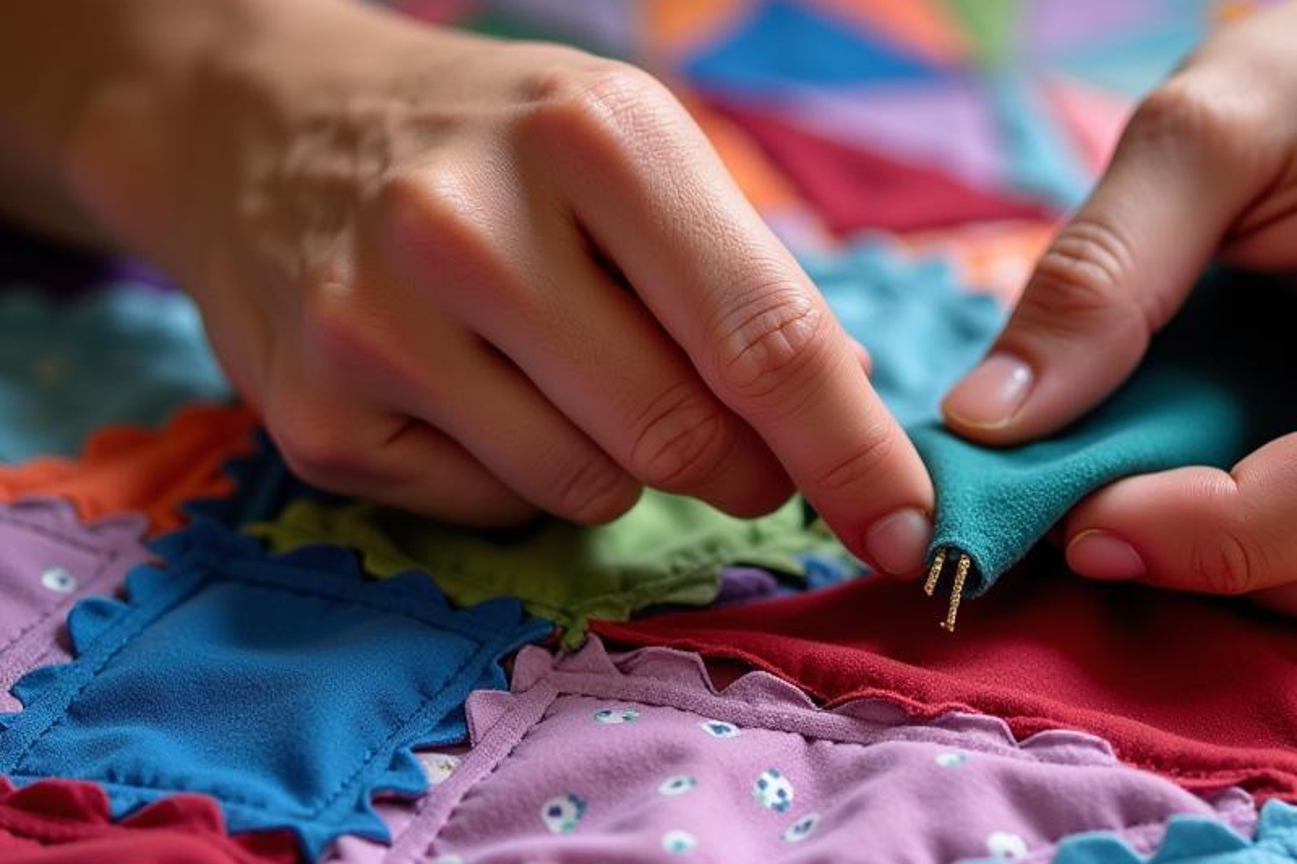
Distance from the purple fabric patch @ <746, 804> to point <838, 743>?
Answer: 0.8 in.
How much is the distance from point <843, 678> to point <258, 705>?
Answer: 3.6 in.
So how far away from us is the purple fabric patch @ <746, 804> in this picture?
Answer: 15.8 in.
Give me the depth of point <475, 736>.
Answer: 16.3 in.
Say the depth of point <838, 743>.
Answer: 16.2 in.
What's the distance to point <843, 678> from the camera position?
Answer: 16.6 in.
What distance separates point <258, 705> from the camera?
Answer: 16.3 in.
